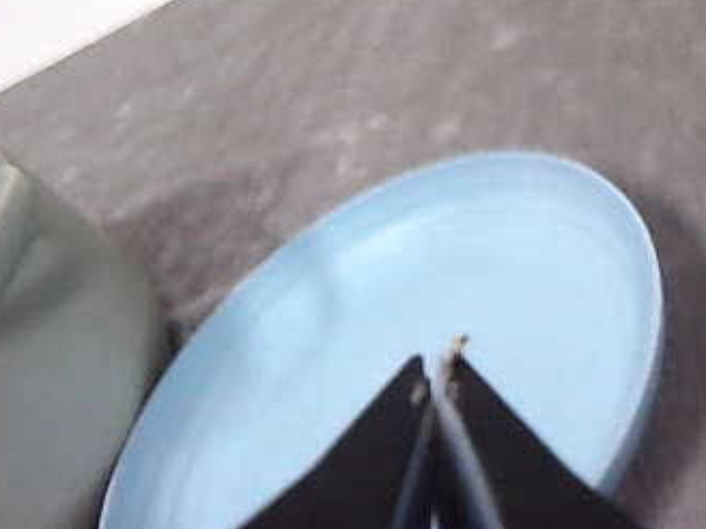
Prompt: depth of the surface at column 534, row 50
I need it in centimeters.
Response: 43.6

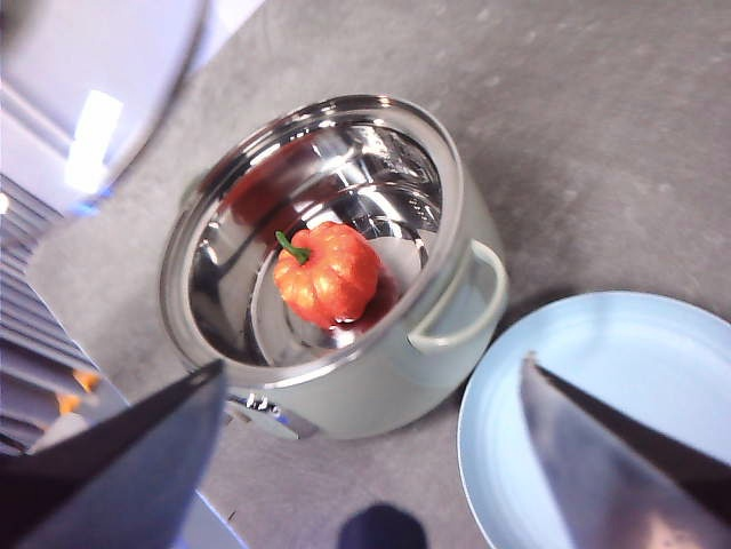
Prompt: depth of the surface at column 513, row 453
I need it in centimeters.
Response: 35.3

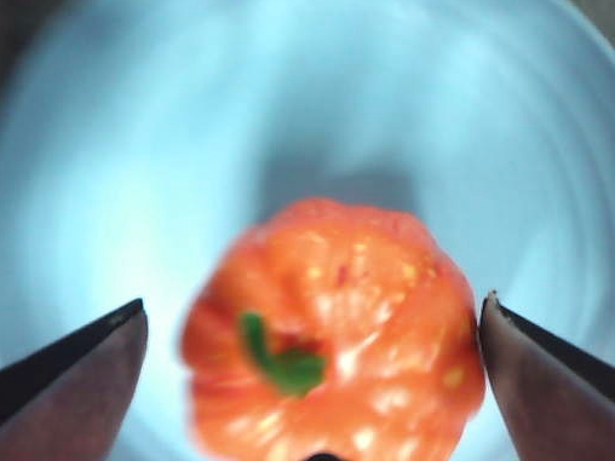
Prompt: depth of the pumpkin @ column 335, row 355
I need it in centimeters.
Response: 12.5

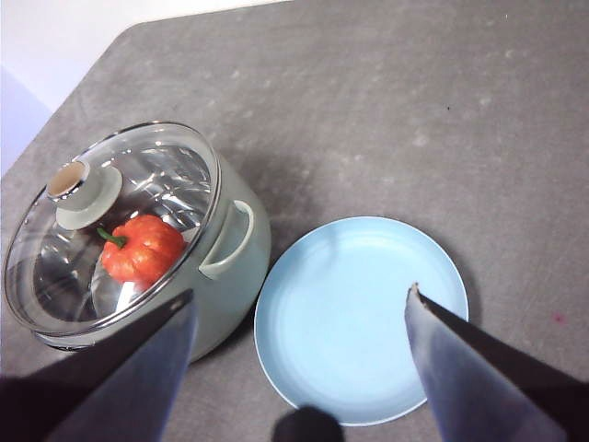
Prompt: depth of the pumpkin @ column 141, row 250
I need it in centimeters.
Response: 40.6

